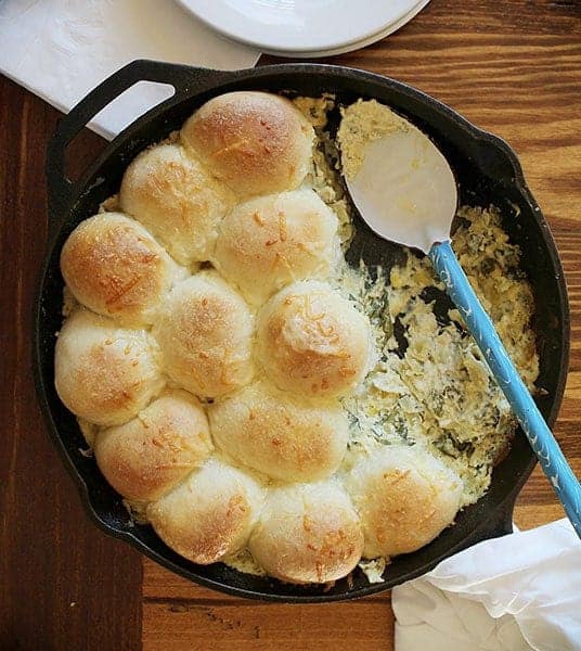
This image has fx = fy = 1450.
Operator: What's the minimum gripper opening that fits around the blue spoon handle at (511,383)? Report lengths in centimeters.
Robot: Approx. 1.1 centimeters
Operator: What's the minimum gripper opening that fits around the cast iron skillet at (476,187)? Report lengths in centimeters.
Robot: Approx. 29.8 centimeters
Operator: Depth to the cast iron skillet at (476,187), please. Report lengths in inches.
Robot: Approx. 33.1 inches
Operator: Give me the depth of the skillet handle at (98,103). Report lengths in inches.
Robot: Approx. 30.9 inches
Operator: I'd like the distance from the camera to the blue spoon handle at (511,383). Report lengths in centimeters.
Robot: Approx. 79.6 centimeters
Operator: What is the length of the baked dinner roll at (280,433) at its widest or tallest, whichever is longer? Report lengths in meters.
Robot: Approx. 0.076 meters
